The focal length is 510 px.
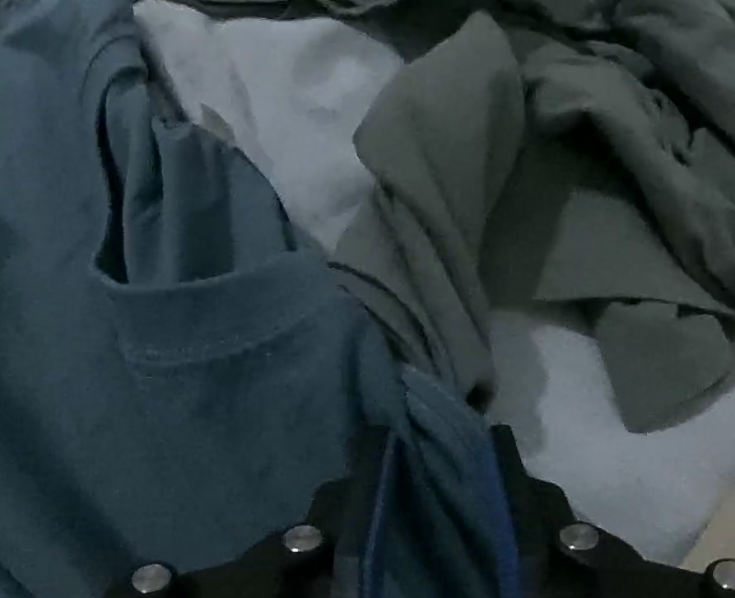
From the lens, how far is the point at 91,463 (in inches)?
5.07

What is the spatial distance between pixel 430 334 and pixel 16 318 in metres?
0.13

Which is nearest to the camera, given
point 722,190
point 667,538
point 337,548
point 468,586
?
point 337,548

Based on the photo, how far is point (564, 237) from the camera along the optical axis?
0.16 m

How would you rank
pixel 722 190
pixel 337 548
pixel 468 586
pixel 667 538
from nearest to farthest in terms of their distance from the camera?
pixel 337 548 → pixel 468 586 → pixel 667 538 → pixel 722 190

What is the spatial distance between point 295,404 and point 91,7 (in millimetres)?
186

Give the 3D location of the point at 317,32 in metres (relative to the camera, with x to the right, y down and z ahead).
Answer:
(-0.024, -0.108, 0.186)

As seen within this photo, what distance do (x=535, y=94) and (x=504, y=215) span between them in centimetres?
4.4

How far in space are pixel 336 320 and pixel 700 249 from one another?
0.401ft

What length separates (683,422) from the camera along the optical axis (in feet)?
0.45

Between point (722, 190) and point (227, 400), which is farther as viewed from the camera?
point (722, 190)

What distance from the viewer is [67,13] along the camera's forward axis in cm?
16.7

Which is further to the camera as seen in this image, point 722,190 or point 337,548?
point 722,190

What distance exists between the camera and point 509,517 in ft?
0.26

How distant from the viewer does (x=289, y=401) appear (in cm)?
12.5

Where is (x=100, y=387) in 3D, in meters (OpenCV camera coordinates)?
(-0.080, 0.025, 0.135)

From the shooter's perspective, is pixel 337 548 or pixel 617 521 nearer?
pixel 337 548

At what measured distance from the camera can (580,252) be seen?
154 millimetres

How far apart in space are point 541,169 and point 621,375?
0.07 meters

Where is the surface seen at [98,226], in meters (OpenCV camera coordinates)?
(-0.086, -0.023, 0.144)

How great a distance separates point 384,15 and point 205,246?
0.13m

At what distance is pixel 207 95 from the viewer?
0.17 metres

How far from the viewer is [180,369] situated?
0.423 ft
